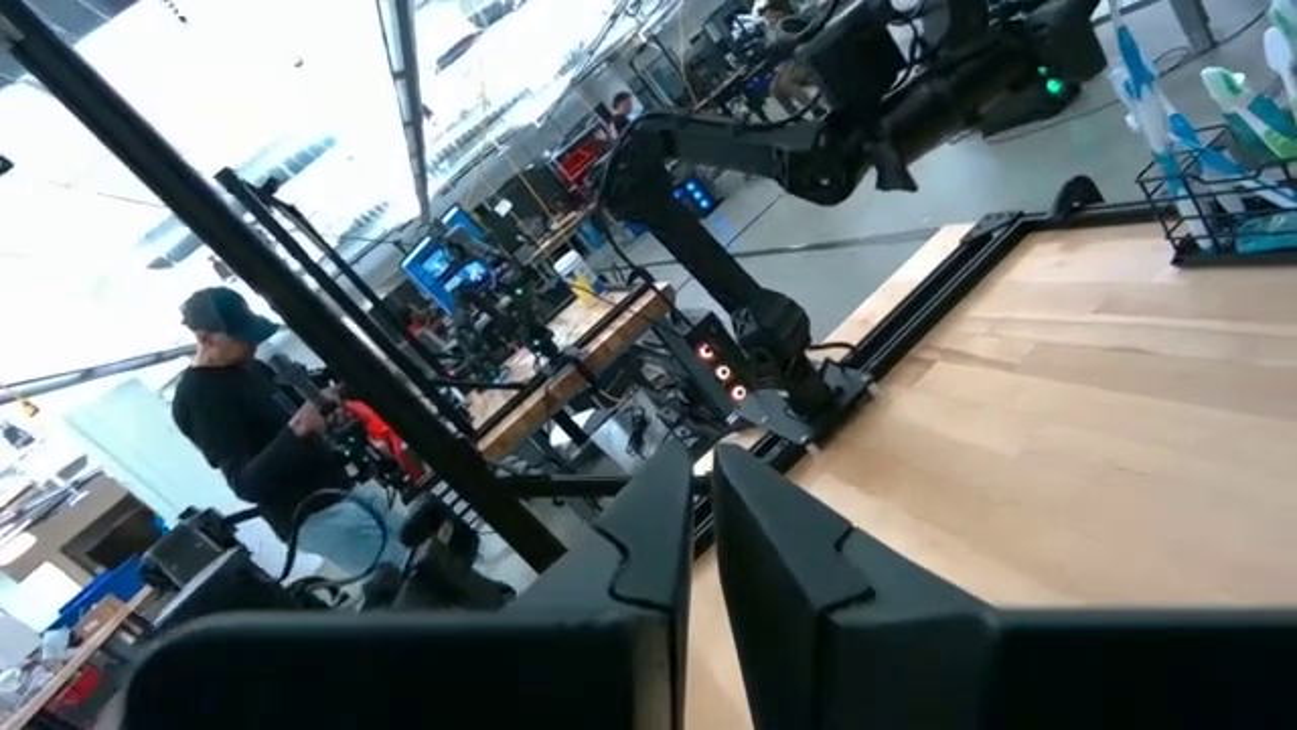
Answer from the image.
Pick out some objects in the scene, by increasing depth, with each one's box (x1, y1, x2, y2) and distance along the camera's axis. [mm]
wooden workbench: [687, 225, 1297, 730], 548 mm
black wire basket: [1137, 126, 1297, 268], 581 mm
wooden workbench: [468, 284, 675, 460], 1969 mm

